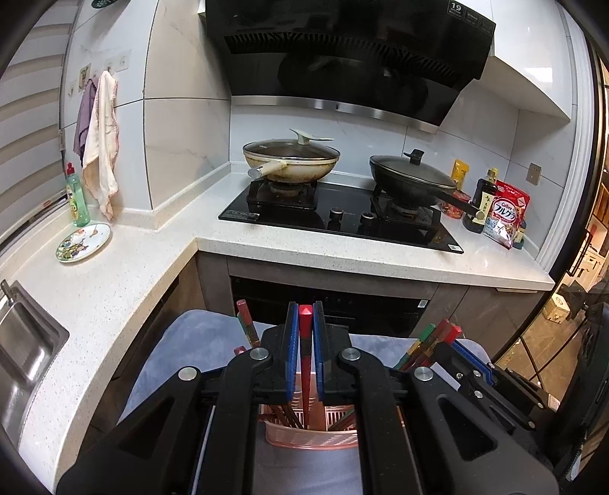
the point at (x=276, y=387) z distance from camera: 0.064 metres
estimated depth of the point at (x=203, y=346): 0.362 metres
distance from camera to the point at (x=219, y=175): 0.922 metres
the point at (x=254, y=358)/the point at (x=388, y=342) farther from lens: The point at (x=388, y=342)
